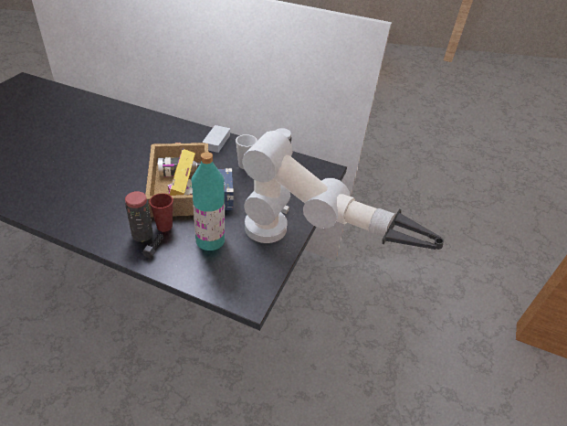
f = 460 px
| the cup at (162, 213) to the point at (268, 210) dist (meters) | 0.32 |
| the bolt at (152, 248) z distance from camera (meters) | 1.30 |
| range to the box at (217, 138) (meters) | 1.74 |
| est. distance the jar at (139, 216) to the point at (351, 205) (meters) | 0.60 |
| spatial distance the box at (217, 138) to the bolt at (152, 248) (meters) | 0.60 |
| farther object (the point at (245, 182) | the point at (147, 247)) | point at (245, 182) |
